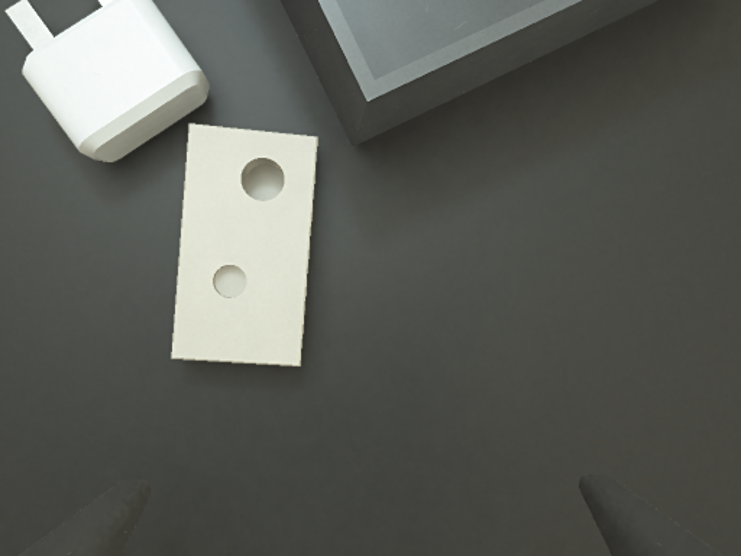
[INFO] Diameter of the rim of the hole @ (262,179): 12mm
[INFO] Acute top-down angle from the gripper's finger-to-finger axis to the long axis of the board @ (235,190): 85°
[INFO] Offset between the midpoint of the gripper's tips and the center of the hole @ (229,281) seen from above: 60mm
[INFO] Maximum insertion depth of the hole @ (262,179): 10mm
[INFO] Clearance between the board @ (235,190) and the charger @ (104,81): 6mm
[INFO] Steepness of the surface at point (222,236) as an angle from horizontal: 0°
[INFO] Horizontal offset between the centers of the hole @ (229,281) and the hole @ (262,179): 30mm
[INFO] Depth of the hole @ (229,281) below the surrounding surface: 3mm
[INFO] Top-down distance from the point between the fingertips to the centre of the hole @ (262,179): 82mm
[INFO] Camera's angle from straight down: 6°
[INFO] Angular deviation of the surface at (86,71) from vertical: 90°
